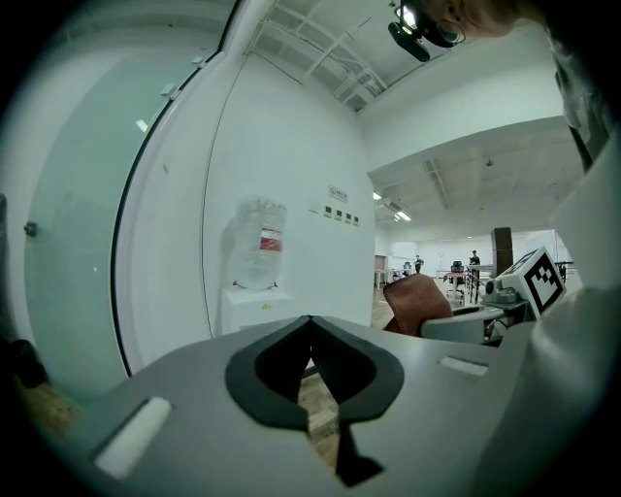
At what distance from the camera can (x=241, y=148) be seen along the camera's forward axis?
77.3 cm

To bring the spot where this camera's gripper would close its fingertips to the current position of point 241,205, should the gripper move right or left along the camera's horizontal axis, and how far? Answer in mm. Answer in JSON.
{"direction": "left", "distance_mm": 320}

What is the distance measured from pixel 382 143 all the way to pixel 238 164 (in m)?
1.606

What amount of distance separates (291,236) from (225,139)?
76.0cm

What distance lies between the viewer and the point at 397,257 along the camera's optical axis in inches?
186.46

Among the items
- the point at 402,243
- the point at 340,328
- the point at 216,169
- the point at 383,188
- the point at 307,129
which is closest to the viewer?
the point at 340,328

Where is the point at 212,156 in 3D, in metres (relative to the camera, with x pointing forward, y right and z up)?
(0.678, -0.554, 0.515)

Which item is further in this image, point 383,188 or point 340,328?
point 383,188

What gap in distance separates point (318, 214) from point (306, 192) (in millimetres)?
189

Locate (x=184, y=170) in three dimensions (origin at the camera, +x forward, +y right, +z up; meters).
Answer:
(0.592, -0.667, 0.407)

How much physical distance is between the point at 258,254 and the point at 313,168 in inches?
34.29

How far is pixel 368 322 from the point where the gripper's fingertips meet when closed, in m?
1.737

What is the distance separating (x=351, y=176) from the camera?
138.7cm

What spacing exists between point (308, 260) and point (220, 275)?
57.4 cm

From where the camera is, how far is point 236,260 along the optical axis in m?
0.606

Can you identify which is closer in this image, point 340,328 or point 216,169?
point 340,328

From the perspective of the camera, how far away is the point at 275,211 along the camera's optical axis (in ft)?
2.141

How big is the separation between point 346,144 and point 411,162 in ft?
2.405

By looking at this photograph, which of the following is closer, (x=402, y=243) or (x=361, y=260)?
(x=361, y=260)

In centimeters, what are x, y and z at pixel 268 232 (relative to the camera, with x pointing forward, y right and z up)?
(63.0, -18.1, 6.0)

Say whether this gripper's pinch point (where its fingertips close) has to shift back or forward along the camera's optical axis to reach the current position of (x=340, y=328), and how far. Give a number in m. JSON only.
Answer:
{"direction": "back", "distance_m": 0.024}

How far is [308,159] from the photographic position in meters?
1.073

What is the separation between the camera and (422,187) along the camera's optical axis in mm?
3216

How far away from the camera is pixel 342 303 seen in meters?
1.238

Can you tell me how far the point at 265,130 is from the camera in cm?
86.4

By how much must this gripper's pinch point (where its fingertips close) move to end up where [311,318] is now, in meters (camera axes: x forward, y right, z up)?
(-0.007, -0.006, -0.001)

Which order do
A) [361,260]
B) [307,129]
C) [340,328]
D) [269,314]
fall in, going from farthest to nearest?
[361,260] → [307,129] → [269,314] → [340,328]
